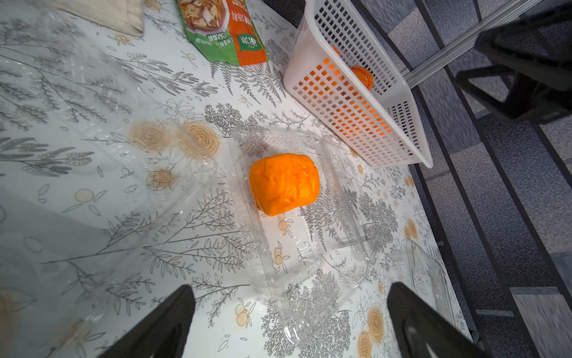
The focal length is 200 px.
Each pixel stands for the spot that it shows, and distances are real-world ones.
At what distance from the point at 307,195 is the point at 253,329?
12.5 cm

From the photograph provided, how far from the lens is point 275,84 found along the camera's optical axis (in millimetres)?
327

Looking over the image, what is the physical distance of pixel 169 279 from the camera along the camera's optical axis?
153mm

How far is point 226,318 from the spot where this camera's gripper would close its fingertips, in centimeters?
10.8

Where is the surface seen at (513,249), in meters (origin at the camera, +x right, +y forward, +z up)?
(0.557, 0.497, -0.167)

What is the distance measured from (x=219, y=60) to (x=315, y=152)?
18.5 cm

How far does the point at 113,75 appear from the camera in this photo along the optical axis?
0.177 meters

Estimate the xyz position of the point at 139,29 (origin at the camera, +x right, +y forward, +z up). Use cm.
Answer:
(-15.0, 20.2, 14.0)

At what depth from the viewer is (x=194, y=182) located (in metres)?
0.190

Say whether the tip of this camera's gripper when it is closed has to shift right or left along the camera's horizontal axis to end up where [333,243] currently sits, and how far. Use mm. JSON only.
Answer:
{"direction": "right", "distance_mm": 63}

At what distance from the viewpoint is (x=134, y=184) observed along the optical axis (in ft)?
0.525

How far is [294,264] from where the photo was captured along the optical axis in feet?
0.761

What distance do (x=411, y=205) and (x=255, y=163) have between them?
19.58 inches

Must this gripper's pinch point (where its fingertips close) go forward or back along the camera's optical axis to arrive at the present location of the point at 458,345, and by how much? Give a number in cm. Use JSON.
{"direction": "back", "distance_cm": 3.5}

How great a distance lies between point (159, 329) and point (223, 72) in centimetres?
26.5

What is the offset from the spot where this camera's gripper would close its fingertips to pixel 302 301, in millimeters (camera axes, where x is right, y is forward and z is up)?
(15, 127, -77)

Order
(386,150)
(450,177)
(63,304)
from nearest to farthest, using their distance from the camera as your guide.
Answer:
(63,304), (386,150), (450,177)

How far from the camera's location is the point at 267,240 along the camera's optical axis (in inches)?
8.69

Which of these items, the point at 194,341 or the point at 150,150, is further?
the point at 150,150

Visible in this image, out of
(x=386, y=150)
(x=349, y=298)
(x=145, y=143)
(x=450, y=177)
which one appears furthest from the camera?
(x=450, y=177)

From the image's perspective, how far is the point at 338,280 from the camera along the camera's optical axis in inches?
10.54

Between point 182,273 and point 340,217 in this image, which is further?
point 340,217

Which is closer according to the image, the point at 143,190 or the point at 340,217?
the point at 143,190

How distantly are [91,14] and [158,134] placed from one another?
114 millimetres

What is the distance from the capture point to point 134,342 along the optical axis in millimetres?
65

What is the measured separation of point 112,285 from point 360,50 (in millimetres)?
541

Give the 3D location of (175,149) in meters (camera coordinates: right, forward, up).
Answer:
(-0.107, 0.190, 0.025)
